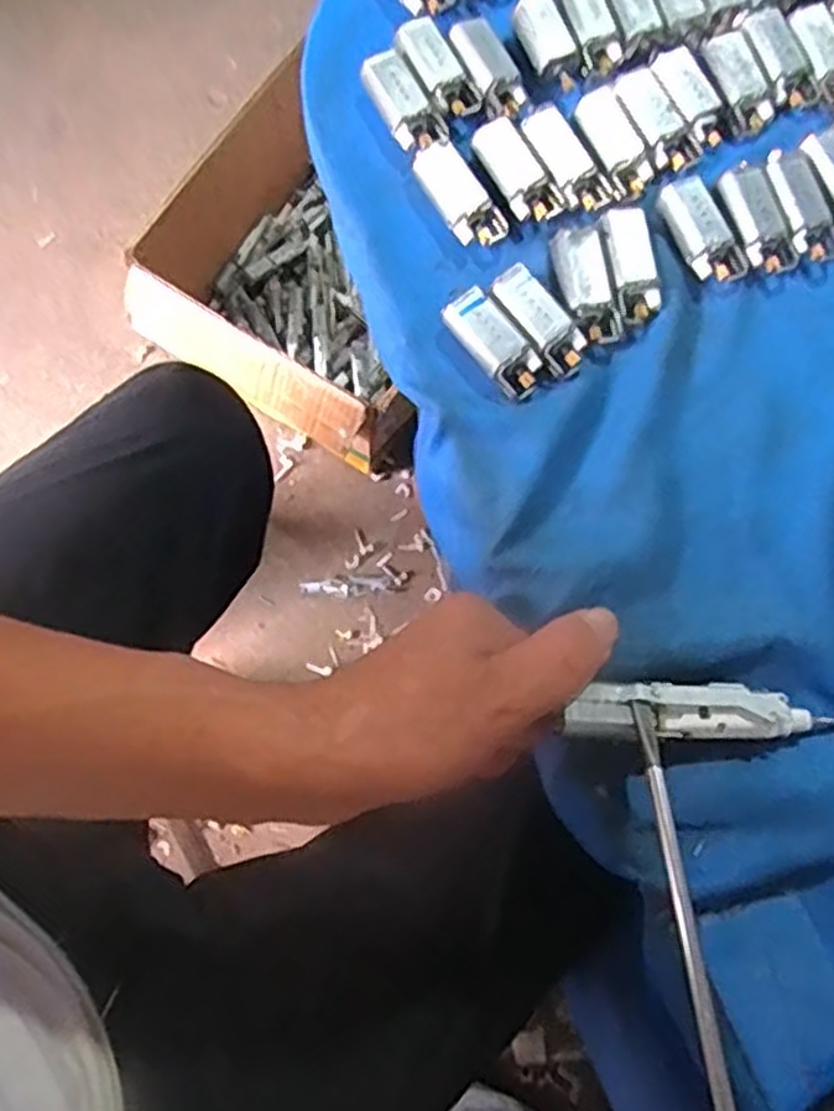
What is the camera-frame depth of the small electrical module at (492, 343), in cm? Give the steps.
Edge pixels: (455, 298), (534, 390)
Physical span across the line of sight ≈ 4.7 cm
Apparent span = √((534 − 455)² + (390 − 298)²) = 121 px
Focal length ≈ 840 px
Depth = focal length × physical span / apparent span = 840 × 4.7 / 121 = 32.6 cm
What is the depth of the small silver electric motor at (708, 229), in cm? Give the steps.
Edge pixels: (672, 182), (728, 281)
Physical span across the line of sight ≈ 4.6 cm
Apparent span = √((728 − 672)² + (281 − 182)²) = 114 px
Depth = focal length × physical span / apparent span = 840 × 4.6 / 114 = 33.9 cm
